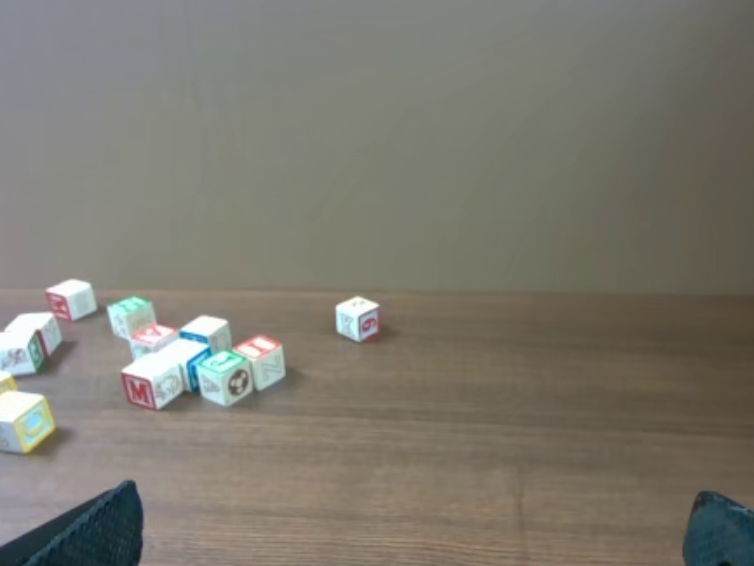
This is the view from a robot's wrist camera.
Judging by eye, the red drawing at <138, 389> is 16.8 in from the camera.
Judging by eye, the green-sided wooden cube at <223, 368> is 16.9 in from the camera.
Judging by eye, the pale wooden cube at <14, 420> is 14.7 in from the camera.
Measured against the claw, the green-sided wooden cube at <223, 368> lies left.
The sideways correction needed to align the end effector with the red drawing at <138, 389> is 8.3 in left.
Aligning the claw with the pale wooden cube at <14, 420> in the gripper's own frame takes 10.6 in left and 5.9 in down.
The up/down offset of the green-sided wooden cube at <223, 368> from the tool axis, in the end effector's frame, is 5.8 in down.
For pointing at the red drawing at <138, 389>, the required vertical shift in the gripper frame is down.
